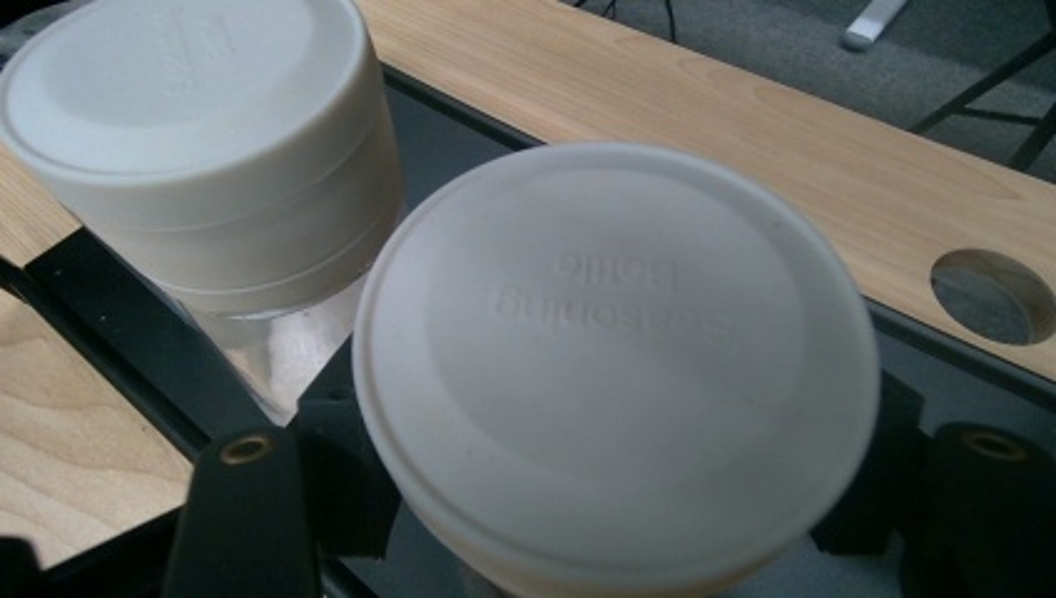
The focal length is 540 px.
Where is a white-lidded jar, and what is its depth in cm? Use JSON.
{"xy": [616, 357], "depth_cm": 6.7}
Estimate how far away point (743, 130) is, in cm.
28.8
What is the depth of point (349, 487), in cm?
7.3
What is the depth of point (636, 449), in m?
0.06
